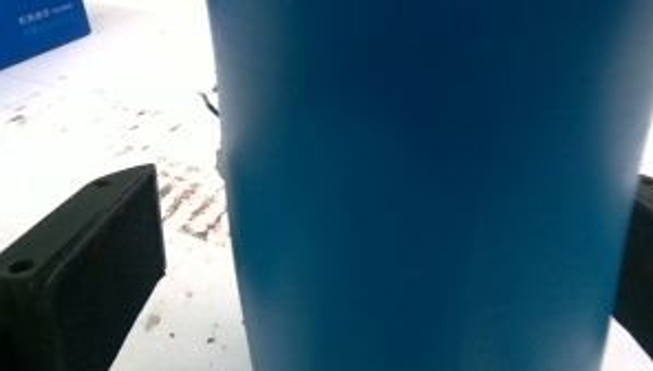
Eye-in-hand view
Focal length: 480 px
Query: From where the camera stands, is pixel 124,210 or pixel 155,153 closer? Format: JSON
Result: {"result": "pixel 124,210"}
